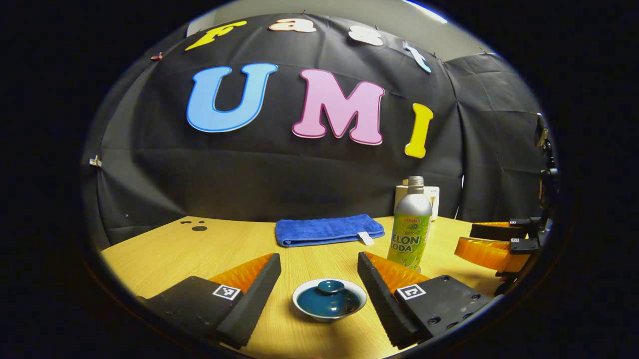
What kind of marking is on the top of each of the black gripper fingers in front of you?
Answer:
Each has a small square black-and-white marker on it.
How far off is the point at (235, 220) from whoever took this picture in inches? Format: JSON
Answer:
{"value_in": 21.5}
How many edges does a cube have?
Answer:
Twelve edges
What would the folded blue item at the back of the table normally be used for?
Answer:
It looks like a towel, which is normally used for wiping or drying things.
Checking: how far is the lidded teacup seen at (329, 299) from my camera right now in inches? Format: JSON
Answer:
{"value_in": 4.7}
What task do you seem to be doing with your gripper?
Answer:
I seem to be reaching toward the small lidded bowl or cup between my fingers, perhaps to grasp it or its lid.
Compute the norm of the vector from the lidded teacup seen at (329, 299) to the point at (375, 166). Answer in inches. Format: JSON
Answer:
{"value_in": 23.9}
